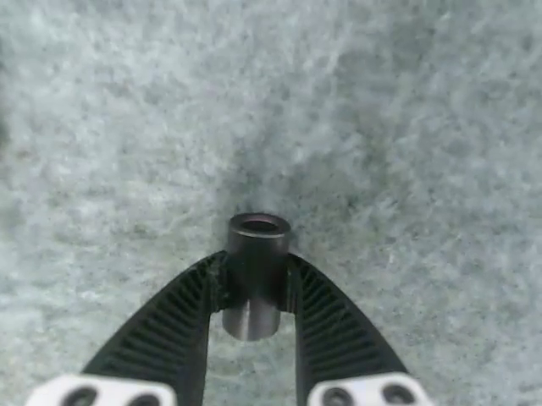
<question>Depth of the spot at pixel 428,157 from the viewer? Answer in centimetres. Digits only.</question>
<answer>11.6</answer>
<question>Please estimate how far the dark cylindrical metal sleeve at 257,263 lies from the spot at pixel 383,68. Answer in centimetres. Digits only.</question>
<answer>6.5</answer>
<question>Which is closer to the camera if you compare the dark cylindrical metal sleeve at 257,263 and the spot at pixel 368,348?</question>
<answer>spot at pixel 368,348</answer>
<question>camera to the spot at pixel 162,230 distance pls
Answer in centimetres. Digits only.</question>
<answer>12.4</answer>
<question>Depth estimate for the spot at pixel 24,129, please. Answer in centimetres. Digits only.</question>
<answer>11.5</answer>
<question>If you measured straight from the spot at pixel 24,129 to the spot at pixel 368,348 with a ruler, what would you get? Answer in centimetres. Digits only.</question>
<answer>11.3</answer>
